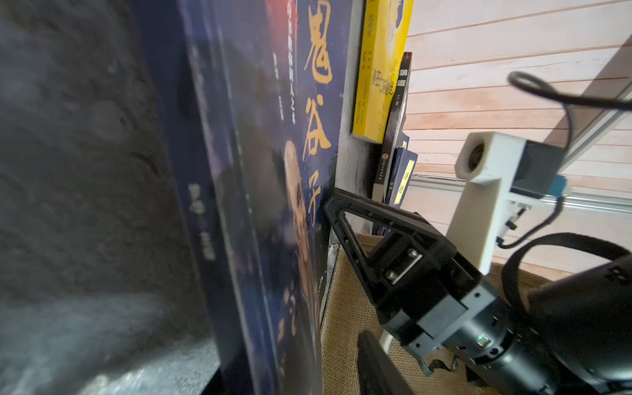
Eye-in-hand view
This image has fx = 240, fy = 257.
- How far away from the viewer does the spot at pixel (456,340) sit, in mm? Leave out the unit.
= 157
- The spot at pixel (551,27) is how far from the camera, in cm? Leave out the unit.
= 40.7
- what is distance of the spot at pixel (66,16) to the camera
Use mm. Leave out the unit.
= 54
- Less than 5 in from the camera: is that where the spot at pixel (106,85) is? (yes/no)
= Yes.
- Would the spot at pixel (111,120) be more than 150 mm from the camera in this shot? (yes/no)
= No.
